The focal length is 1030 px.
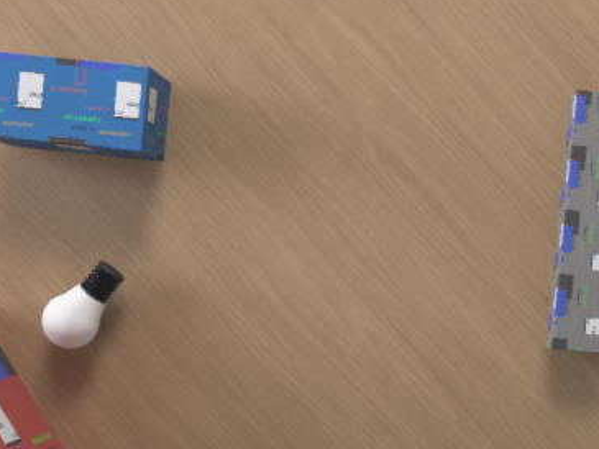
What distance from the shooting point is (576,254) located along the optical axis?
31.37 inches

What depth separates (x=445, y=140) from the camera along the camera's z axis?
0.850 m

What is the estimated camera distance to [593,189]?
798 millimetres

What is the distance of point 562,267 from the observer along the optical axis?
2.617 ft
